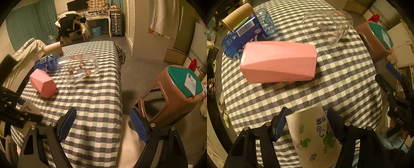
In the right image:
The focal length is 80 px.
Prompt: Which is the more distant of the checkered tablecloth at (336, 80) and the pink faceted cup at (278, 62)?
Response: The checkered tablecloth

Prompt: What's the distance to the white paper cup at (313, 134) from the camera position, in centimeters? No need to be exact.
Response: 8 centimeters

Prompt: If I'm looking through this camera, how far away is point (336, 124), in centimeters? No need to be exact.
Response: 8 centimeters

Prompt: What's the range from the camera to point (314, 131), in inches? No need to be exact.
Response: 3 inches

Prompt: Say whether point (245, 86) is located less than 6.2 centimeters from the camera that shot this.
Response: No

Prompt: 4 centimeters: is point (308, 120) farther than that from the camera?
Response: Yes

